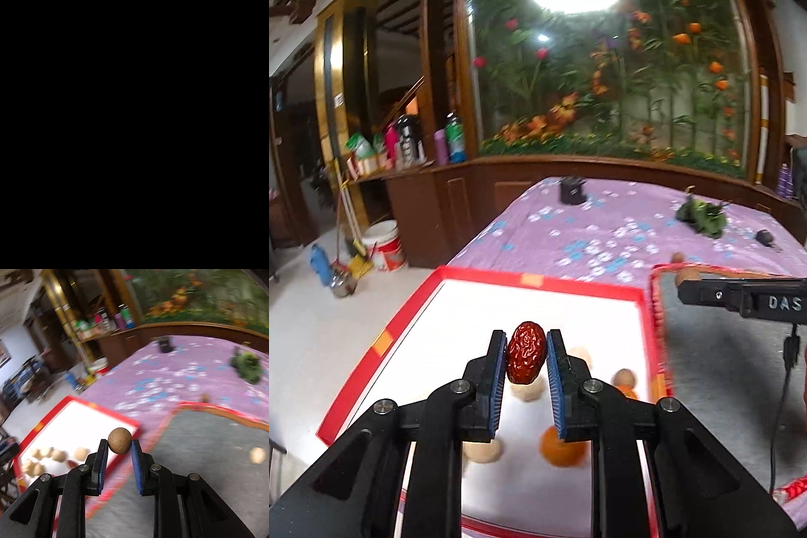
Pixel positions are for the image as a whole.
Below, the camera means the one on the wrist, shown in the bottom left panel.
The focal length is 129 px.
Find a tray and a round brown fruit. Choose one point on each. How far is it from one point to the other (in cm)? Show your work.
Tray: pixel (81, 425), depth ≈ 29.4 cm
Round brown fruit: pixel (119, 441), depth ≈ 11.3 cm
Difference across the image ≈ 8.8 cm
Depth difference = 29.4 - 11.3 = 18.1 cm
Distance = √(difference across the image² + depth difference²) = √(8.8² + 18.1²) = 20.1 cm
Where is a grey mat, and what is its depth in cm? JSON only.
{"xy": [209, 454], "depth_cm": 15.2}
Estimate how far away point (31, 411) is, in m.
2.48
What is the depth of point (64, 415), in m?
0.35
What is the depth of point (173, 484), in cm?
6.1
